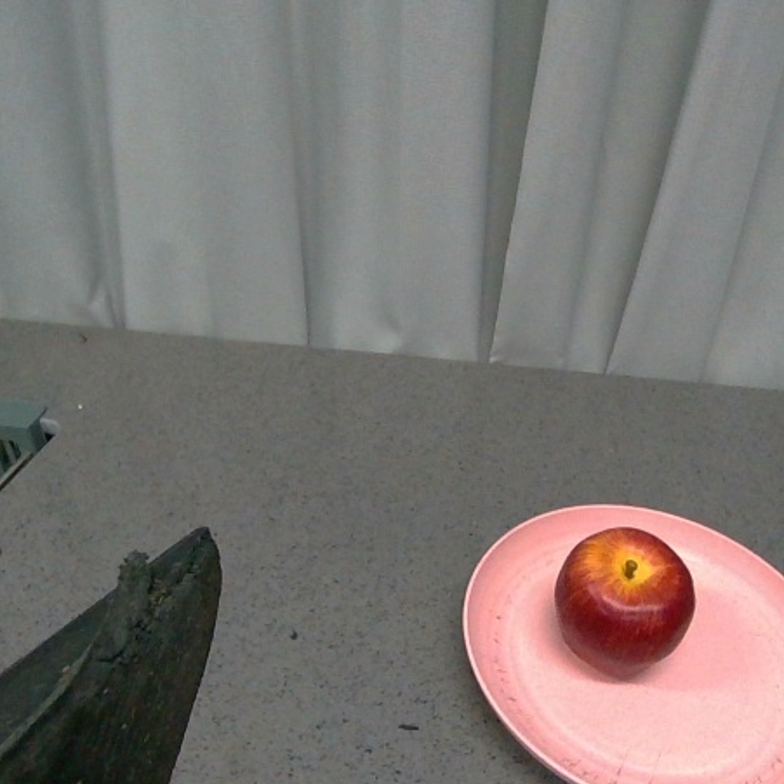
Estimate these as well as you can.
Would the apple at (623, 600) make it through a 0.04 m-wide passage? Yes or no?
No.
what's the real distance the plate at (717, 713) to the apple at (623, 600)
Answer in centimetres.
9.4 cm.
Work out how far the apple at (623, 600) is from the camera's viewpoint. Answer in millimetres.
385 mm.
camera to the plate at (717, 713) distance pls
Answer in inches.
15.8 in.
